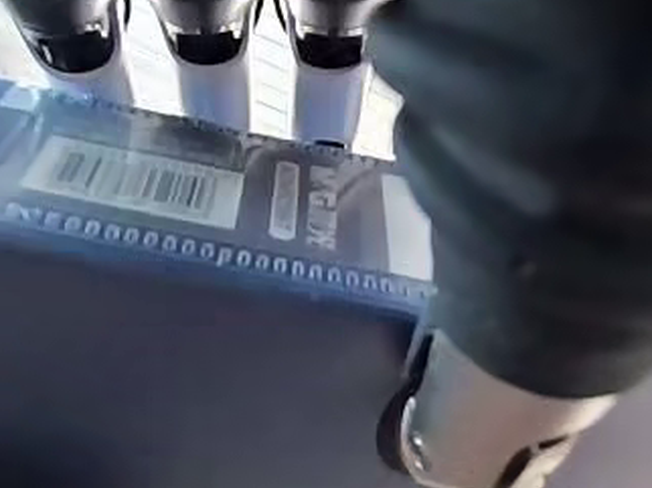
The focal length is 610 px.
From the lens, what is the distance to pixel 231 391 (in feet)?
0.356

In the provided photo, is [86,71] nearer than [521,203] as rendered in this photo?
No

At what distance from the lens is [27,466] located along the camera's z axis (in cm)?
13.4

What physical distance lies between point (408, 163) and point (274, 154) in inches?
2.17

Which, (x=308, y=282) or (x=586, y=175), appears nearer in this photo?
(x=586, y=175)

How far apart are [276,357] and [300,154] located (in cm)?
4.0

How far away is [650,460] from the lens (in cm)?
10.9

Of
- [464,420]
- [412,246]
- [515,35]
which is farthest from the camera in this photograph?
[412,246]

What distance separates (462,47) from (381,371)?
60 mm

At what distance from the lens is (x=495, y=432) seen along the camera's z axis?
3.17 inches

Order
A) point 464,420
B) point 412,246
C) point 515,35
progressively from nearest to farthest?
point 515,35 < point 464,420 < point 412,246

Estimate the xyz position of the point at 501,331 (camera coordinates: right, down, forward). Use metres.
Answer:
(0.019, 0.010, 0.068)

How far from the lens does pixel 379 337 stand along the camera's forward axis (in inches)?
3.74

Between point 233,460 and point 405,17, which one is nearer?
point 405,17

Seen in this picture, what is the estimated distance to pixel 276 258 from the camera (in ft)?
0.315

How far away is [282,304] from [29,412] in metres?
0.063

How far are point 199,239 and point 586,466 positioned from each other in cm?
8.1

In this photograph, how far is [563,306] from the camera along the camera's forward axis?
0.204 ft

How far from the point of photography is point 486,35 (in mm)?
51

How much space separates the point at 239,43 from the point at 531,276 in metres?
0.081

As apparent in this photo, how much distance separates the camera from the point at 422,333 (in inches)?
3.66

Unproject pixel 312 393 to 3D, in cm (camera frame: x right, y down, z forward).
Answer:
(-0.2, 2.6, 10.6)

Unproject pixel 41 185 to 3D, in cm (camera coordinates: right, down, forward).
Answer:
(-4.7, -1.0, 10.1)
